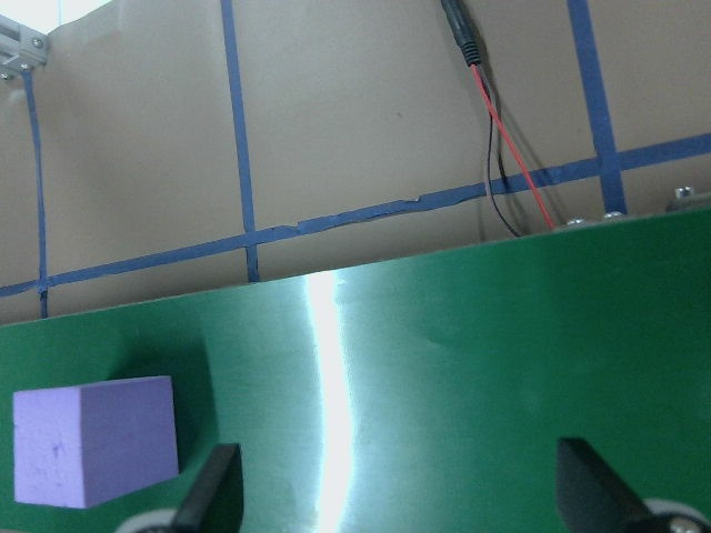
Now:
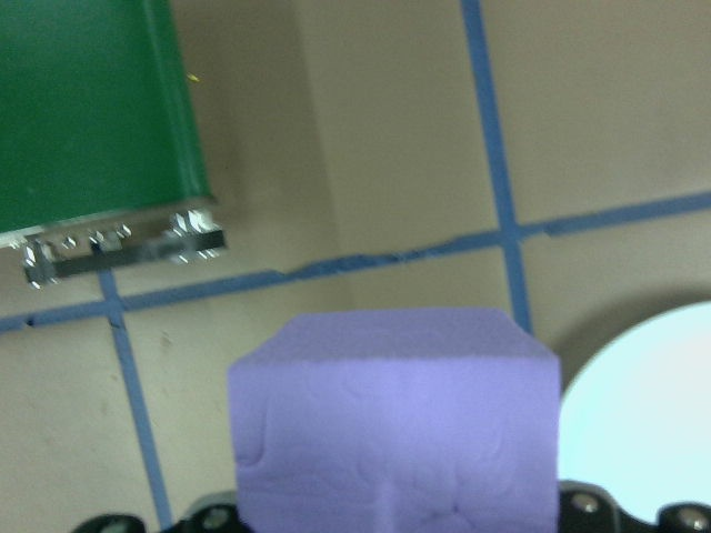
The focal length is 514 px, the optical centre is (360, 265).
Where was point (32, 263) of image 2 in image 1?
out of view
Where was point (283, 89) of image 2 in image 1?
out of view
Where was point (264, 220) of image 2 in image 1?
out of view
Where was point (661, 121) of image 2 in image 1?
out of view
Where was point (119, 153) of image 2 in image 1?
out of view
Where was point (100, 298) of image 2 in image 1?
out of view
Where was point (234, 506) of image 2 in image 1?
on the gripper
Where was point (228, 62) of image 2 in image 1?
out of view
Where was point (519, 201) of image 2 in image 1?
out of view
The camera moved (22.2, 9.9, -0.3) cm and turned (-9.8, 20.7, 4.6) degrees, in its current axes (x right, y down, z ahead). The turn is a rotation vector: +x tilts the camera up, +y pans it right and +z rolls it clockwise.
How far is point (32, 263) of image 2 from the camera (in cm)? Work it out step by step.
In image 1: out of view, so can't triangulate
Estimated depth ≈ 27.5 cm
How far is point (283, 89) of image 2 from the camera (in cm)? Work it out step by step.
In image 1: out of view, so can't triangulate
Estimated depth ≈ 29.1 cm
